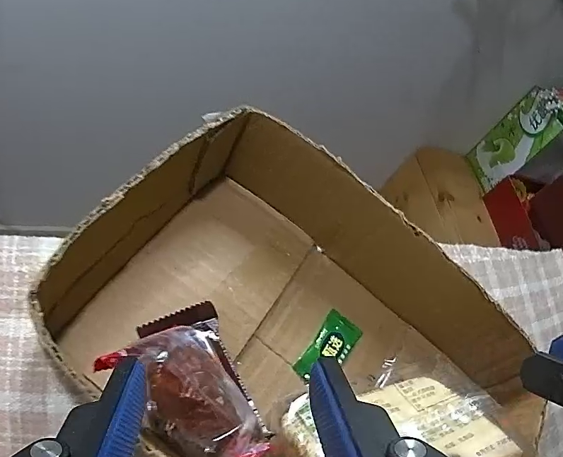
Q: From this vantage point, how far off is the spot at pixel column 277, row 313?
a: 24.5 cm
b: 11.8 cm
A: a
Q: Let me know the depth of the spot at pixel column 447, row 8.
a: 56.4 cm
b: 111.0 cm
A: a
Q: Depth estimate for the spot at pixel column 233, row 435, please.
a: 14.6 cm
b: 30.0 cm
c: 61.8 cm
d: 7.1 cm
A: a
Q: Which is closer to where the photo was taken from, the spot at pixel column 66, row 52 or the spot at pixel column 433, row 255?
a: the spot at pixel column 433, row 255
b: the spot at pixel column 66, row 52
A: a
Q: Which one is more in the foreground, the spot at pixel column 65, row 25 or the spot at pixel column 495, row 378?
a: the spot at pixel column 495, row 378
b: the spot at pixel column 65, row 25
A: a
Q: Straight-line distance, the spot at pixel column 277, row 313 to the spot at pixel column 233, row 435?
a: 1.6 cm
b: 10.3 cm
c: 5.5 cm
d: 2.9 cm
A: b
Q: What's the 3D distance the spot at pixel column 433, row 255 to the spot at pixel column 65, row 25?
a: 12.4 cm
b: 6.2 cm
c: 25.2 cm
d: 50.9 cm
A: d
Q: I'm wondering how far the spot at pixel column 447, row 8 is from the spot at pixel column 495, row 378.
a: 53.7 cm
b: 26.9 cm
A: a
